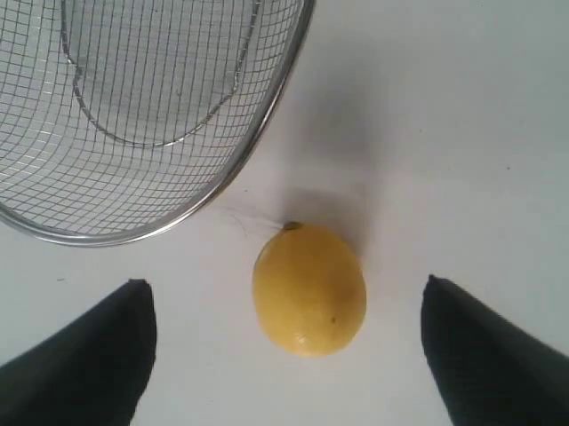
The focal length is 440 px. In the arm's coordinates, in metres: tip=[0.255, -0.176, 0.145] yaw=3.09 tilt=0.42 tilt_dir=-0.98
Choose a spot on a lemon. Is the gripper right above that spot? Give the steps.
Lemon: pixel (308, 286)
Where the gripper would land: (336, 255)
Error right in the picture ≈ -0.012 m
Error up in the picture ≈ -0.014 m
Picture right, in the arm's axes = (cos(yaw), sin(yaw)) = (cos(3.09), sin(3.09)) = (-0.999, 0.052)
Picture up, in the arm's axes = (-sin(yaw), cos(yaw)) = (-0.052, -0.999)
Move = error right × picture right + error up × picture up = -0.012 × (-0.999, 0.052) + (-0.014) × (-0.052, -0.999) = (0.013, 0.013) m
Target = tip + move = (0.255, -0.176) + (0.013, 0.013) = (0.268, -0.163) m
Length of the move = √(0.013² + 0.013²) = 0.018 m
Lined up (within 0.02 m)? 0.018 < 0.02, so yes
